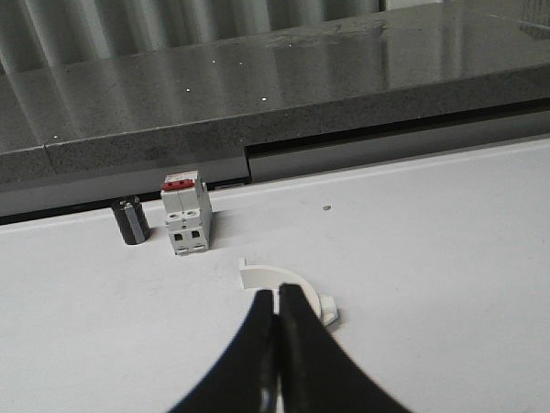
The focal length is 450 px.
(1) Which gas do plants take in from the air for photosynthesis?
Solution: Carbon dioxide
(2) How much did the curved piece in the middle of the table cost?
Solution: The photo gives no way to tell what it cost.
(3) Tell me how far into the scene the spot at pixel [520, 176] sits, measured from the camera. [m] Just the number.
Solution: 0.499
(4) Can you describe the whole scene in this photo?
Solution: A few small objects sit on a pale tabletop, including a small dark item, a blocky component and a curved piece. Behind them is a long, dark, speckled slab with a shiny top. The dark tip of a gripper pokes up from the bottom edge.
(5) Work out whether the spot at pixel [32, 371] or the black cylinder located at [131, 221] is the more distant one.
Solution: black cylinder located at [131, 221]
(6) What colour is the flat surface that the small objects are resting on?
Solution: White
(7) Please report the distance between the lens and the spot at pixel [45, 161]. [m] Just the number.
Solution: 0.546
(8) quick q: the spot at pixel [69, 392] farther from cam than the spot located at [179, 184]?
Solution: No.
